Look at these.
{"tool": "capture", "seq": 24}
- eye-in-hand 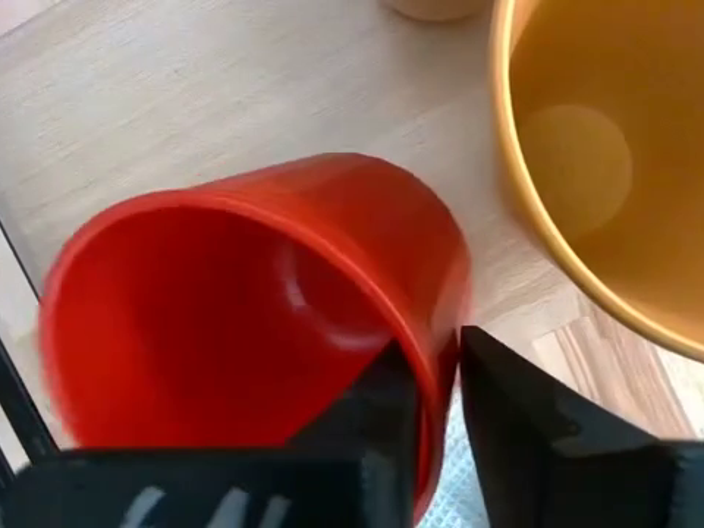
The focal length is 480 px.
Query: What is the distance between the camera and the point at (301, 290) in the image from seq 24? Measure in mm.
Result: 160
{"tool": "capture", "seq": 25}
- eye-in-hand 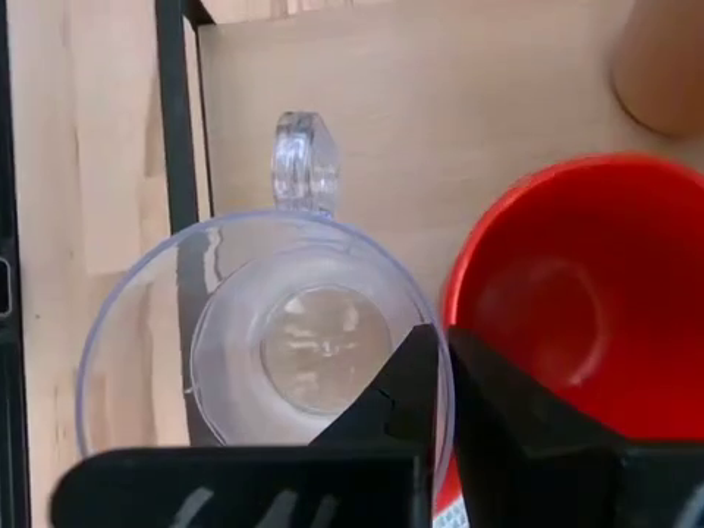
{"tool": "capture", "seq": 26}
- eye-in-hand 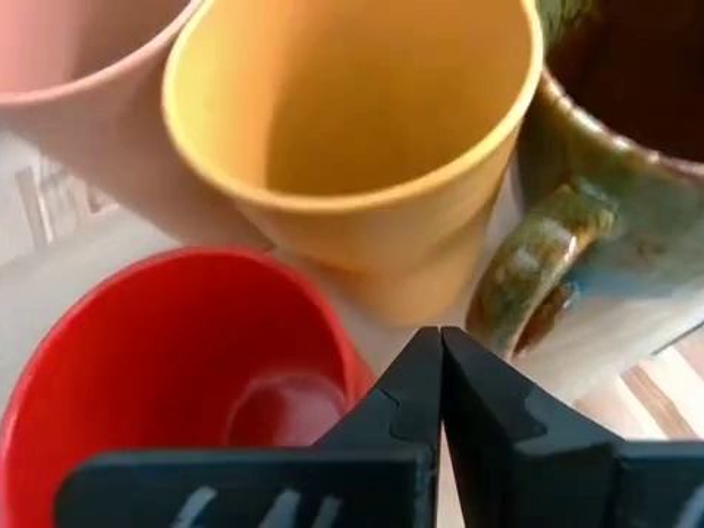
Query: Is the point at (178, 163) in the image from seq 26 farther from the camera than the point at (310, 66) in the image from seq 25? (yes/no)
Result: No
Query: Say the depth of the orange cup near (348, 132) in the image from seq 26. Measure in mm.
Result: 159
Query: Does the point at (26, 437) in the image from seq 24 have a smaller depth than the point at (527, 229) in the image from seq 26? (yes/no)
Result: No
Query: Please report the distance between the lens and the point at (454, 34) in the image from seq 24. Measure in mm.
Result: 181
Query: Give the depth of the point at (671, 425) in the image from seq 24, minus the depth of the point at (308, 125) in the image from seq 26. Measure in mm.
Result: 154
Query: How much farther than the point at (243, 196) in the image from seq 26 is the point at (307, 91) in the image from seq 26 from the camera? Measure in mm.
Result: 55
